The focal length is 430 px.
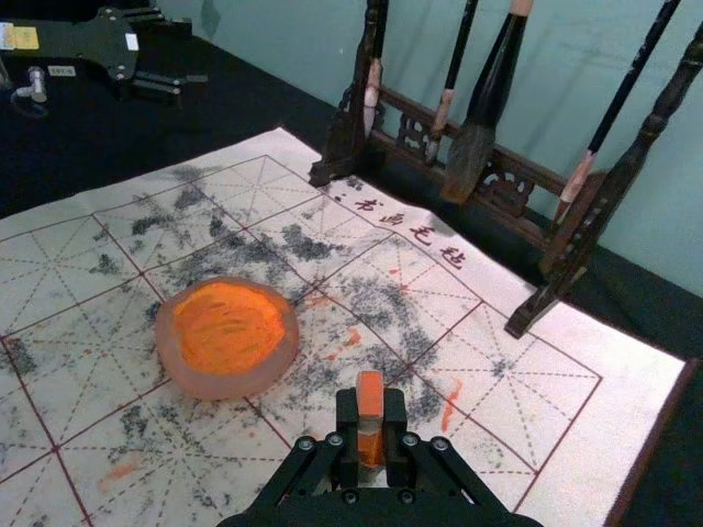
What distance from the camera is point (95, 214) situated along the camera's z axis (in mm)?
393

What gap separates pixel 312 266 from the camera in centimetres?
37.2

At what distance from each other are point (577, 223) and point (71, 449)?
0.351 meters

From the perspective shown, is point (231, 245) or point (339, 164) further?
point (339, 164)

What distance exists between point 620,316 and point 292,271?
27.4 centimetres

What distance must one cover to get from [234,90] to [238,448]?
52.9 centimetres

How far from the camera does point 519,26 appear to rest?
0.275m

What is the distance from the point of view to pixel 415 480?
0.130m

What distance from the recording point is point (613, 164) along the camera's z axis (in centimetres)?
39.3

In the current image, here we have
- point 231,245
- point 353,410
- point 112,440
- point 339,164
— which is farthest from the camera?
point 339,164

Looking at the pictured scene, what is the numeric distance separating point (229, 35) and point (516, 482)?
2.519 ft

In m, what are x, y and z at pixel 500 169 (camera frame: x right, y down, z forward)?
(0.121, -0.075, 0.343)

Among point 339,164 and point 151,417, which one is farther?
point 339,164

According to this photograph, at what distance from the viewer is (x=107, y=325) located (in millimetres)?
307

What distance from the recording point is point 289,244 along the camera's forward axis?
1.281 feet

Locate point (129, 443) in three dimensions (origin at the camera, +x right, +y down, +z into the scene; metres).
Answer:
(-0.127, 0.104, 0.248)

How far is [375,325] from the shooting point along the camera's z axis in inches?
12.68

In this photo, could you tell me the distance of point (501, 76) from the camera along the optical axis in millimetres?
294

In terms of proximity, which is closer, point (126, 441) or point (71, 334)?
point (126, 441)

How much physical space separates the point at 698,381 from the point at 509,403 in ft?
0.493

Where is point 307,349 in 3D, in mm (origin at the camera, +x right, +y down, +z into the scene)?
(-29, 61, 306)

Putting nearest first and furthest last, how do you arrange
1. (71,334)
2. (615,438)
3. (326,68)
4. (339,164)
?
(615,438)
(71,334)
(339,164)
(326,68)

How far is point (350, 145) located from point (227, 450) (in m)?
0.321
